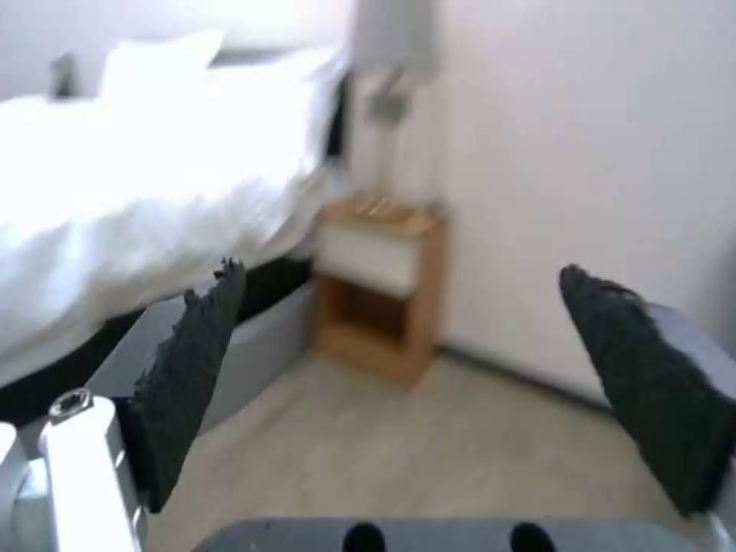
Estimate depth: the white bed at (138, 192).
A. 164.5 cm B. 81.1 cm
B.

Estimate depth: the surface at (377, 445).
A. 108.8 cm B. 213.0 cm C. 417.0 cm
A.

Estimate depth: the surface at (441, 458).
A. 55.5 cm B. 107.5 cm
B.

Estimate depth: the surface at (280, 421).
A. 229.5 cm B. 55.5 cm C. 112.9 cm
C.

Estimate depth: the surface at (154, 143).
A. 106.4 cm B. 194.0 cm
A.

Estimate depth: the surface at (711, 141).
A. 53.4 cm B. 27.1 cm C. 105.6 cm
C.

